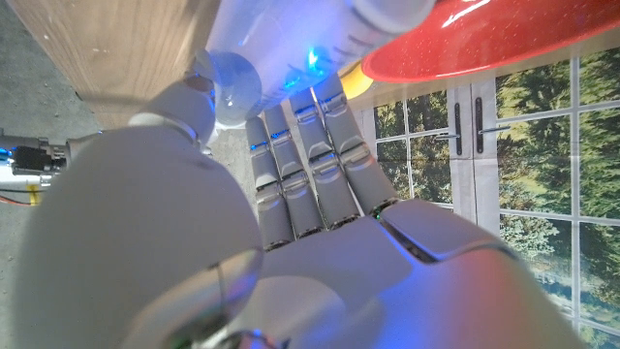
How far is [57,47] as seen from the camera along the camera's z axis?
20.8 centimetres

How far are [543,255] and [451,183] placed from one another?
221 mm

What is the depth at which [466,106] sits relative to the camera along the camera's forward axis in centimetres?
54.7

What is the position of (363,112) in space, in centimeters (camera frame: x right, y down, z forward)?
(21.4, -22.3, 79.2)

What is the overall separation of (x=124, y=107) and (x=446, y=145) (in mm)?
764

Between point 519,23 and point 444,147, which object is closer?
point 519,23

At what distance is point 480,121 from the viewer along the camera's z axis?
52.8 cm

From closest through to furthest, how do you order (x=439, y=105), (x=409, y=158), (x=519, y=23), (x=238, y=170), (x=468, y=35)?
1. (x=519, y=23)
2. (x=468, y=35)
3. (x=439, y=105)
4. (x=409, y=158)
5. (x=238, y=170)

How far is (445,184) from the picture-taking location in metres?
0.612

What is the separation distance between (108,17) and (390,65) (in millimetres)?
242

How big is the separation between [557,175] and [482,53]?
44.9cm

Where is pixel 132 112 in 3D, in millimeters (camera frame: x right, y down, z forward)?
(-381, -135, 479)

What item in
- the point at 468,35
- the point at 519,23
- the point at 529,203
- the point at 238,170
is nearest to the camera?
the point at 519,23

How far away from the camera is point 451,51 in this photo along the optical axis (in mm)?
203

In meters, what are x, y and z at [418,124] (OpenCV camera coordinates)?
(0.338, -0.150, 0.644)

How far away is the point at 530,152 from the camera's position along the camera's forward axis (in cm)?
47.0

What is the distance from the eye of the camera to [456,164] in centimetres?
58.1

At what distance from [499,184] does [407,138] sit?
0.827 ft

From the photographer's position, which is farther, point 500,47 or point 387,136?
point 387,136

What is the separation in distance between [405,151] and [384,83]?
0.305m

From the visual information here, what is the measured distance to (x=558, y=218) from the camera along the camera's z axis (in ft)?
1.478

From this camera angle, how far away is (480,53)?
192mm

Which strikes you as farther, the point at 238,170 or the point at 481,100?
the point at 238,170
